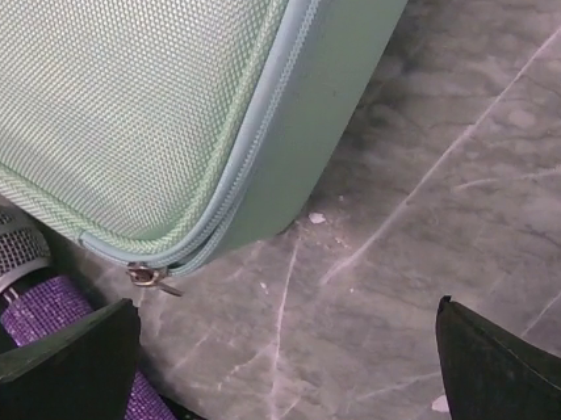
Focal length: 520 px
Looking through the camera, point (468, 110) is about 0.22 meters away.
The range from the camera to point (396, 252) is 0.24 meters.
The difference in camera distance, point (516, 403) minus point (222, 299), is -0.19 meters.
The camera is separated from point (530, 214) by 0.21 meters.
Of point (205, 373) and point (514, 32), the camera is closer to point (514, 32).
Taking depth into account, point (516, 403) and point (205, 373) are 0.22 meters apart.
